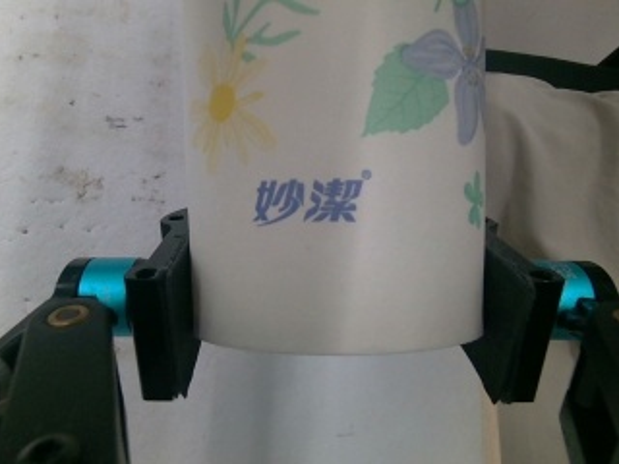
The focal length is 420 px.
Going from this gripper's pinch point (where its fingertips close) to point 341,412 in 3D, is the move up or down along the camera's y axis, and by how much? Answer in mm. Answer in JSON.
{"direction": "down", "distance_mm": 69}

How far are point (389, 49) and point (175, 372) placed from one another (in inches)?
2.50

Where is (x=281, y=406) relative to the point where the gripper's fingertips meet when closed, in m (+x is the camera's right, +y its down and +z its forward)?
(-0.015, 0.065, 0.057)

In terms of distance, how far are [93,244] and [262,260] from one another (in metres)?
0.134

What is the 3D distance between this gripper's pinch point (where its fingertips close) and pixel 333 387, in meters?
0.086

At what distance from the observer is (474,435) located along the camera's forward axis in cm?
18.3

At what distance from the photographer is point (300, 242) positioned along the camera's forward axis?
6.0 cm

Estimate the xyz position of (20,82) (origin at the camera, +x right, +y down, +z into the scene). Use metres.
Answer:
(-0.126, -0.066, 0.174)

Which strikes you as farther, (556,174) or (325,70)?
(556,174)

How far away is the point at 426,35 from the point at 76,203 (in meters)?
0.158

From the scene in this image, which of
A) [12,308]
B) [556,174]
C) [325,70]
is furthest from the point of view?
[556,174]

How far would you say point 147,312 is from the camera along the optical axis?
70mm

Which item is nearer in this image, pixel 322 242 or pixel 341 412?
pixel 322 242

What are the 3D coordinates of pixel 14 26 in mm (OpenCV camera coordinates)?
(-132, -92, 178)

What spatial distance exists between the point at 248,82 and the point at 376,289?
0.035 meters

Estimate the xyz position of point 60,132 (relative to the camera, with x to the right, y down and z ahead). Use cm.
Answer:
(-10.7, -4.3, 17.3)

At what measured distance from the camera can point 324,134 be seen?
0.192ft

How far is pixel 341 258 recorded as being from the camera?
6.0cm

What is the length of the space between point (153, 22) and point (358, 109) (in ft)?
0.569

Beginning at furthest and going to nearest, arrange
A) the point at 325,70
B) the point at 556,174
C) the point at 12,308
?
1. the point at 556,174
2. the point at 12,308
3. the point at 325,70

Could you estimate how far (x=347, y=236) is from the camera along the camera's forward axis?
0.060 m

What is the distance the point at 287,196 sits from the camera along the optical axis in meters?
0.060

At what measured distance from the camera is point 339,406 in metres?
0.174

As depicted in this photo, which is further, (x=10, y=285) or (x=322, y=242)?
(x=10, y=285)

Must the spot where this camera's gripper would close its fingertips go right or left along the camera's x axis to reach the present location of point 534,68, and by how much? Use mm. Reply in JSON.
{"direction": "right", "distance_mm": 241}

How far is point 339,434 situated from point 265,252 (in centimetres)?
13.8

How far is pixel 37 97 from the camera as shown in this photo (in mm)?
174
